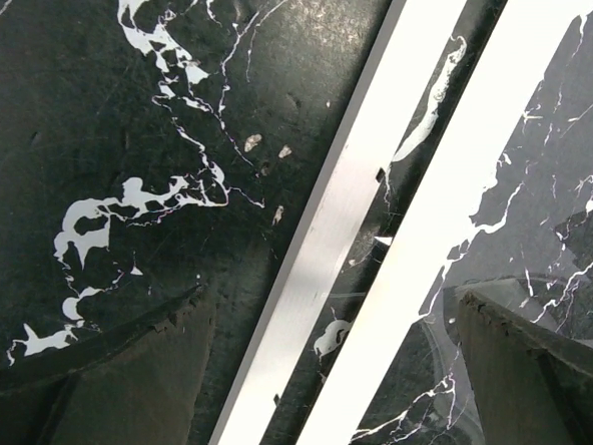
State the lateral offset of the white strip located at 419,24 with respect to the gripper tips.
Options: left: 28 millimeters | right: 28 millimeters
right: 28 millimeters
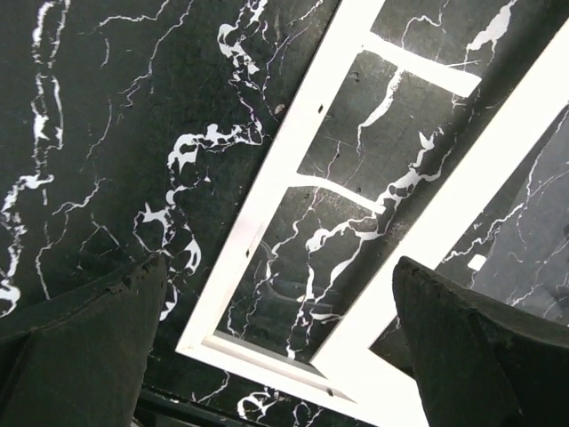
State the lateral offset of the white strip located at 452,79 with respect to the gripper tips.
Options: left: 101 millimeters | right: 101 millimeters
right: 101 millimeters
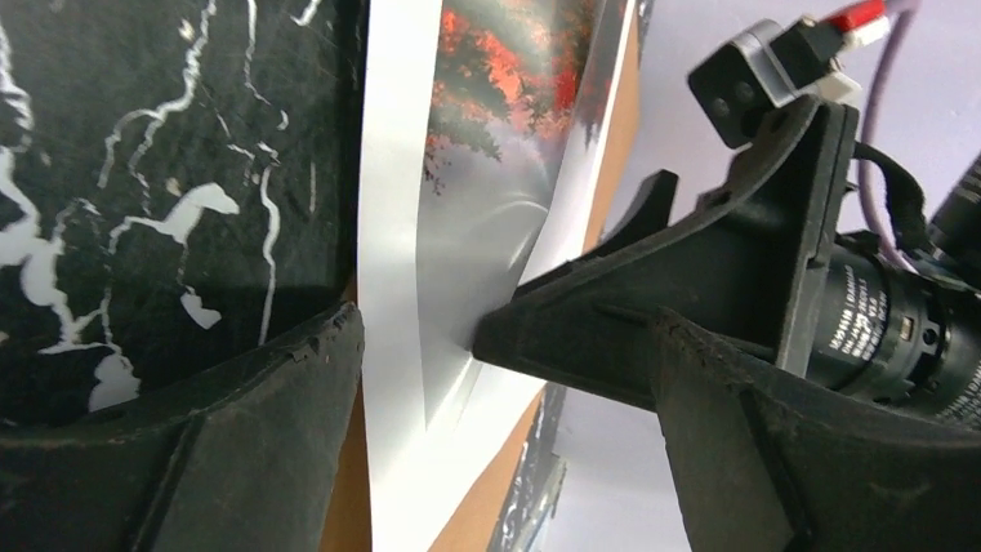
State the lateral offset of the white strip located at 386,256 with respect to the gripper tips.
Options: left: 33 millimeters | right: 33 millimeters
left: 33 millimeters
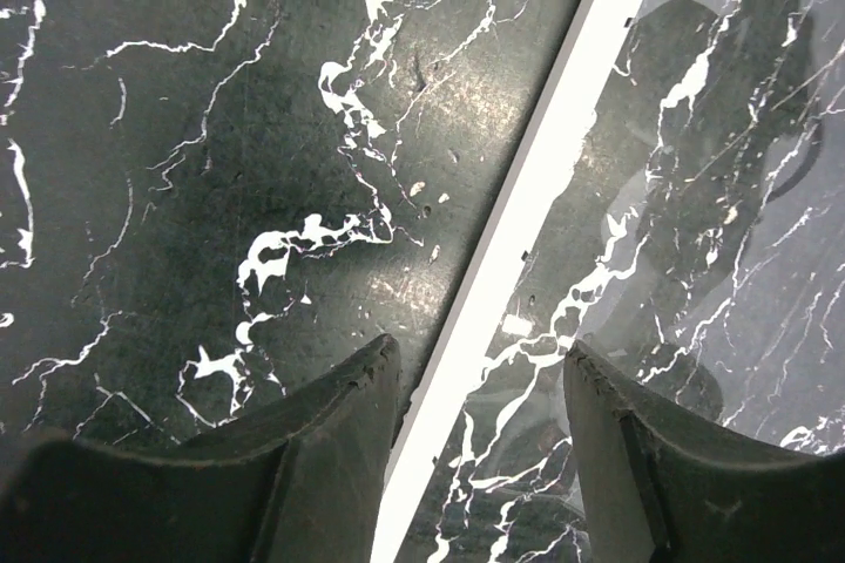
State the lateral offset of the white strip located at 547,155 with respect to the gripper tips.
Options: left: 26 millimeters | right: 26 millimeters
right: 26 millimeters
